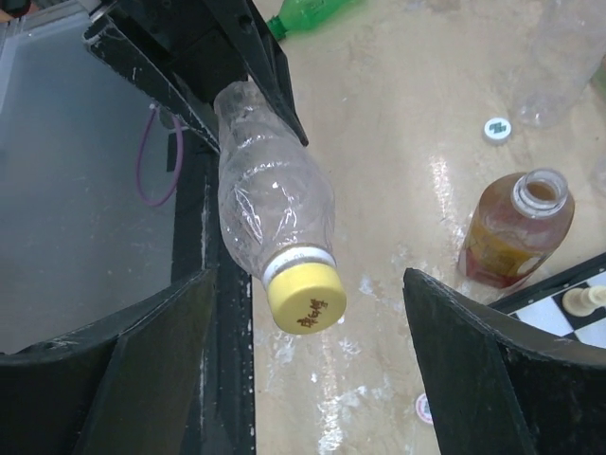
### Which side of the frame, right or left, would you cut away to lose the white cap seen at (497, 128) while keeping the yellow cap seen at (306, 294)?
right

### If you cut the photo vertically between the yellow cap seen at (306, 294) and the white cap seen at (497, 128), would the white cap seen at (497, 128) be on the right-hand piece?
yes

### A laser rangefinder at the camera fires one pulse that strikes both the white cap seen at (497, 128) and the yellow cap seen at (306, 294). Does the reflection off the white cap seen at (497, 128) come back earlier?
no

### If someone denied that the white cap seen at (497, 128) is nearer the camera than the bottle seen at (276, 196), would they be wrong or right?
right

